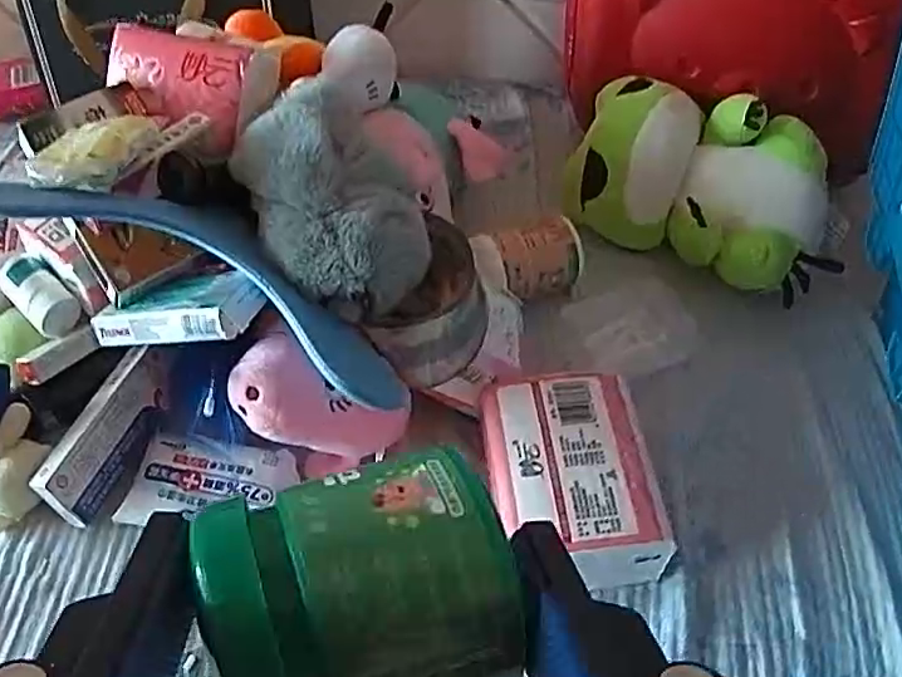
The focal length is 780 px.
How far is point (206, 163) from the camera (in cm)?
45.2
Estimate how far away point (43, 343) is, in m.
0.506
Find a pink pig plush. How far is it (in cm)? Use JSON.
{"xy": [280, 391], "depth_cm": 40.6}
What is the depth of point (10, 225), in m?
0.598
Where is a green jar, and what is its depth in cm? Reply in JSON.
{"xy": [371, 595], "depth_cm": 9.8}
